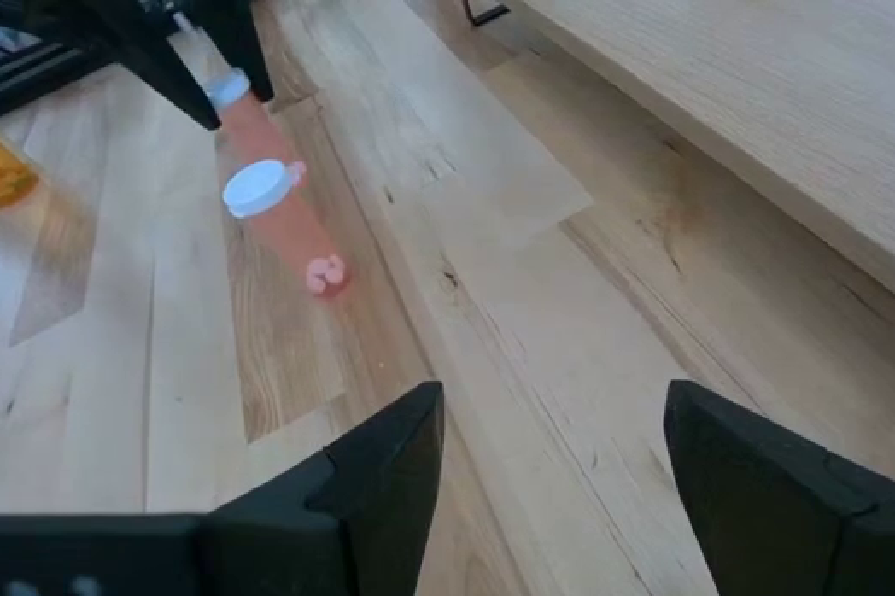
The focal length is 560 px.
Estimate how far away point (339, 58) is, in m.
0.424
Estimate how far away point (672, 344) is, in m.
0.194
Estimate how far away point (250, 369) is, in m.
0.245
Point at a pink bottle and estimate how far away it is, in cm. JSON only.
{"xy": [263, 198], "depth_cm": 21.6}
